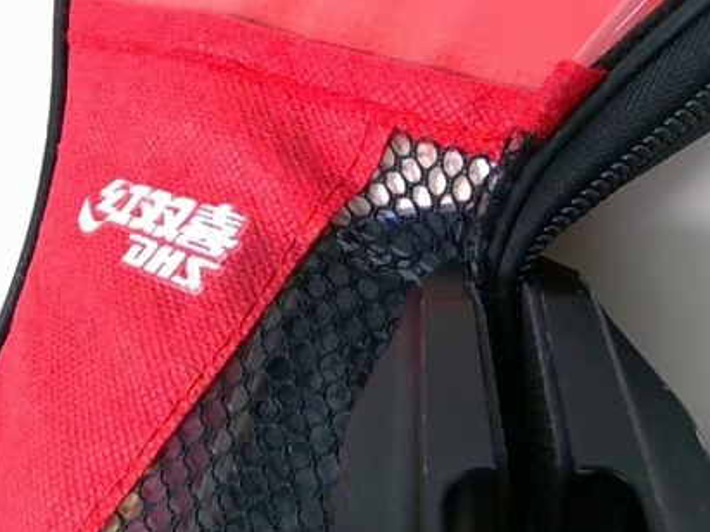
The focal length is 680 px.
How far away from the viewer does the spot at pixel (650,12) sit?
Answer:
About 3.0 inches.
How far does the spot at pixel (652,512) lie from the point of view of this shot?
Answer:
About 2.2 inches.
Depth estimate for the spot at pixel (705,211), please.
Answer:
About 3.8 inches.
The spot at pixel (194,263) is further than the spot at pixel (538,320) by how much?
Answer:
About 1.6 inches.
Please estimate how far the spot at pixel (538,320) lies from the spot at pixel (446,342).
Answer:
About 0.4 inches.
